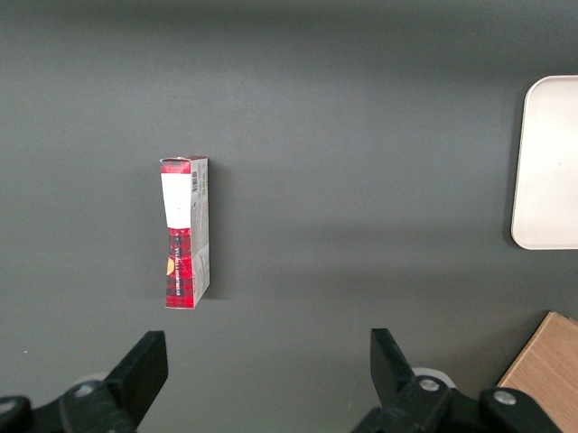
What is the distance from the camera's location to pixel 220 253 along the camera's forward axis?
1.821ft

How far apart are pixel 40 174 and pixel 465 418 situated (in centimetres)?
61.9

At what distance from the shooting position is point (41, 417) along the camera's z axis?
0.095 m

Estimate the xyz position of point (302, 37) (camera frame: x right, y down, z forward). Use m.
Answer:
(0.015, -0.263, 0.498)

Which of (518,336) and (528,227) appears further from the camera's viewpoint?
(518,336)

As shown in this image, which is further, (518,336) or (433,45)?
(518,336)

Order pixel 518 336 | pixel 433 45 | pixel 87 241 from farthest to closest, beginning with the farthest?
1. pixel 518 336
2. pixel 87 241
3. pixel 433 45

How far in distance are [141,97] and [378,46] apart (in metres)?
0.352

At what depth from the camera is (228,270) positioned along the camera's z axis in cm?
56.0

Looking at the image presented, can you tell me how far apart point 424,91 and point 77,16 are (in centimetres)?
50.6

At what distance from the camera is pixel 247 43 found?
49.9 centimetres

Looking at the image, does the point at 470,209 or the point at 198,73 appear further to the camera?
the point at 470,209

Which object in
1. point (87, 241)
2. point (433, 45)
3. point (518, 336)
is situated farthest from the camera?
point (518, 336)

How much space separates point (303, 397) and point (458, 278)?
32.8 centimetres

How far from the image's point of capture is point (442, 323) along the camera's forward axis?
22.80 inches

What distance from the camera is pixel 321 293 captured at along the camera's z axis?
0.567 m

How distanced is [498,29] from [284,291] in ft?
1.646

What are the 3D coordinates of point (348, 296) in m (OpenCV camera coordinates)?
(0.092, 0.122, 0.568)

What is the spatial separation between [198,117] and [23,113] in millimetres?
256

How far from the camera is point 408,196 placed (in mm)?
540

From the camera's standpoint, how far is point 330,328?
0.577 m

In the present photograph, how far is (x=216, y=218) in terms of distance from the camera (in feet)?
1.785

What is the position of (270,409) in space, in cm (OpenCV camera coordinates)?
(-3.6, 32.5, 60.2)
